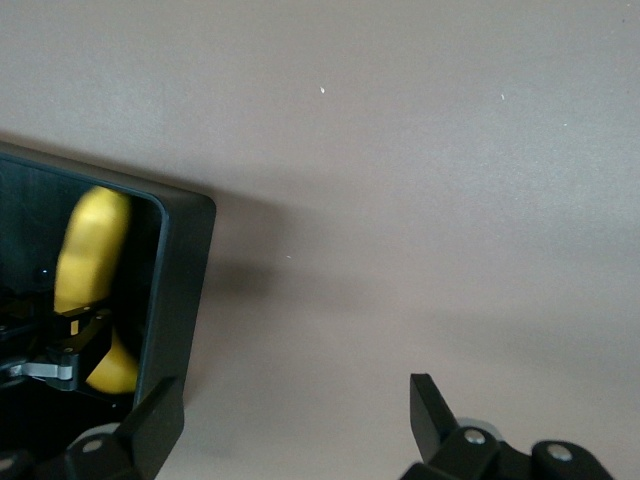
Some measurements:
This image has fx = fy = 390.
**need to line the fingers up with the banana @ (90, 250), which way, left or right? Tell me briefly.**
Left, no doubt.

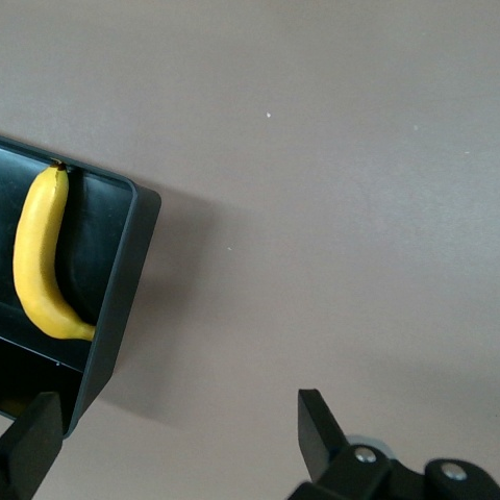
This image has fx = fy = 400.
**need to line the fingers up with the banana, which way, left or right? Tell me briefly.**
Left, no doubt.

